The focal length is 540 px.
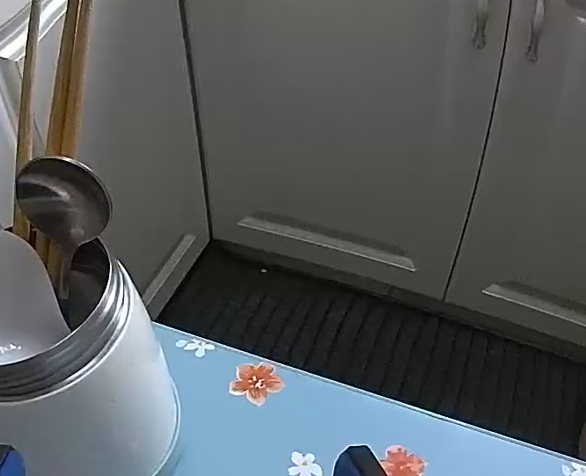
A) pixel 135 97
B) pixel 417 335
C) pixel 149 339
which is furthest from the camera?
pixel 417 335

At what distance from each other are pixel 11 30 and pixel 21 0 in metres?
0.034

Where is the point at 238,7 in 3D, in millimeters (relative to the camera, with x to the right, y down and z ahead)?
(-62, -331, 728)

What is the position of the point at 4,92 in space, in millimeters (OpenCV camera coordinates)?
(-270, -151, 463)

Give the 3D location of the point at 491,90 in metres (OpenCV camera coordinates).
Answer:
(0.275, -0.203, 0.687)

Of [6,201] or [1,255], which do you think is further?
[6,201]

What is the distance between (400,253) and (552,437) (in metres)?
0.421

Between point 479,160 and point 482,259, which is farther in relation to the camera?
point 482,259

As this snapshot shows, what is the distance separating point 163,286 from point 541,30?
0.711 m

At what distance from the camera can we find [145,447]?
22.3cm

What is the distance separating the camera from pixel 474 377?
3.006 ft

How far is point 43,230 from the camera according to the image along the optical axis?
0.201m

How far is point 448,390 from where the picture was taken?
0.896 m

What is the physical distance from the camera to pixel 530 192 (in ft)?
2.497

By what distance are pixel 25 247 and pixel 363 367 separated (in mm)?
798

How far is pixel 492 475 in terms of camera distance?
0.270m

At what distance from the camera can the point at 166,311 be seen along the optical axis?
0.966m

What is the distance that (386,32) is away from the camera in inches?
27.07

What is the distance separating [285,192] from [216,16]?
0.323m

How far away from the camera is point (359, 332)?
0.985m

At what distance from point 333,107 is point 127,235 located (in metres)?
0.357

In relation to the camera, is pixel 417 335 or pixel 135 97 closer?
pixel 135 97

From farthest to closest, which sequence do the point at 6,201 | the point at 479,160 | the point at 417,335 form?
the point at 417,335, the point at 479,160, the point at 6,201
